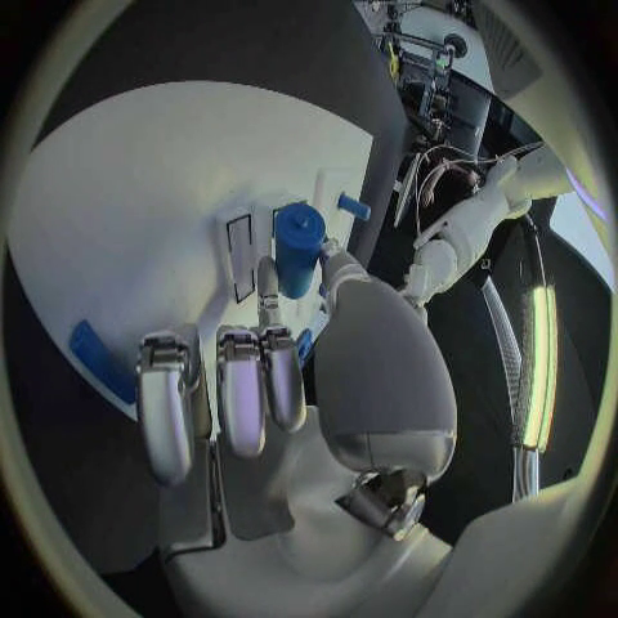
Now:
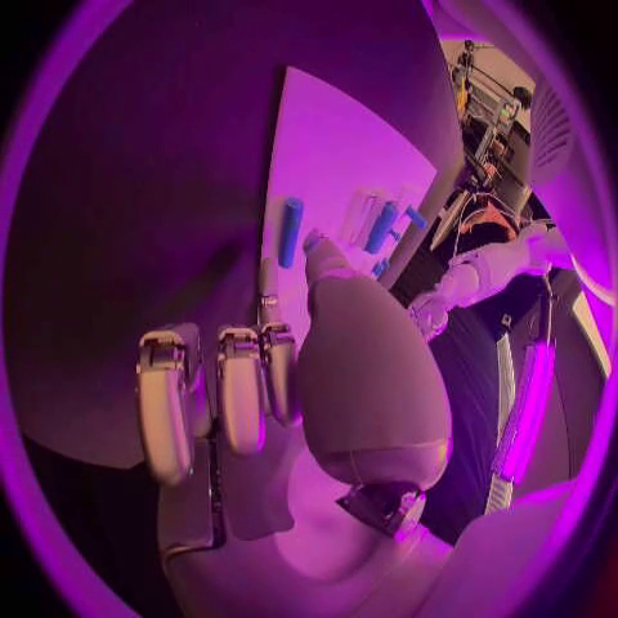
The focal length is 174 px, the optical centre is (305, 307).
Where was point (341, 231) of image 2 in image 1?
[219, 290]
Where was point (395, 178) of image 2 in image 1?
[296, 164]
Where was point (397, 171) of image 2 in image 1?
[294, 153]
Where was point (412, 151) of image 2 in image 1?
[315, 113]
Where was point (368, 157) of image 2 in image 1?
[205, 158]
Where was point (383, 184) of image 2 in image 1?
[270, 184]
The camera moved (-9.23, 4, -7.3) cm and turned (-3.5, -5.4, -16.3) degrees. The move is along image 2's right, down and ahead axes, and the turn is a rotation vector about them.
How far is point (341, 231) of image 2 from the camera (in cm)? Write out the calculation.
Match in image 1: (219, 290)
Lens distortion: too large to triangulate
Depth: about 20.2 cm
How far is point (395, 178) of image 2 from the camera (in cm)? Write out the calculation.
Match in image 1: (296, 164)
Lens distortion: too large to triangulate
Depth: about 19.8 cm
